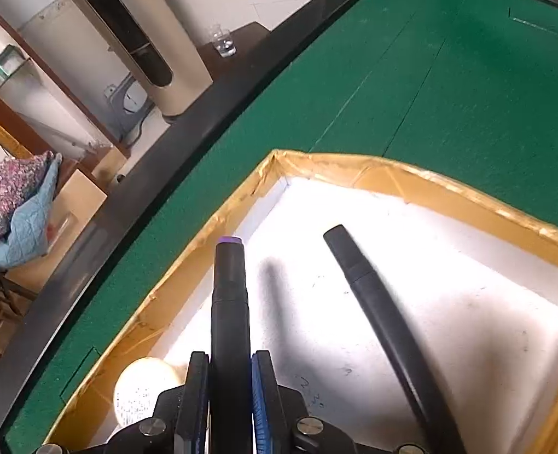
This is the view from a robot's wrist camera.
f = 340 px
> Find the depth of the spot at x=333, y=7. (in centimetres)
36.0
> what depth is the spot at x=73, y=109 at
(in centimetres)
142.5
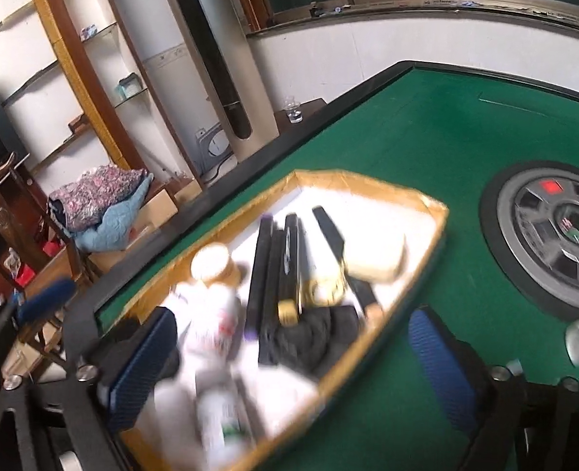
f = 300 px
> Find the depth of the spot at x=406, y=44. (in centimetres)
111.3
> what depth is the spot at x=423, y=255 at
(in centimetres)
19.4
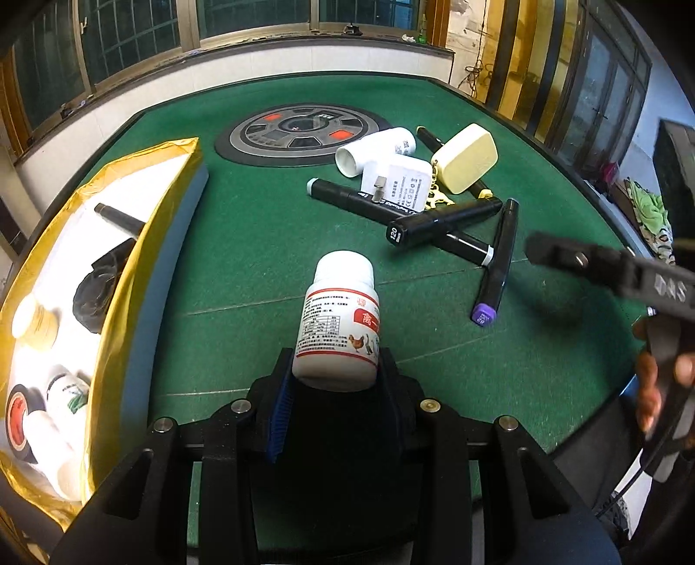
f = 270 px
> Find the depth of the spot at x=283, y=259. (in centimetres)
16.9
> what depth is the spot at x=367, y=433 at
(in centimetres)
11.0
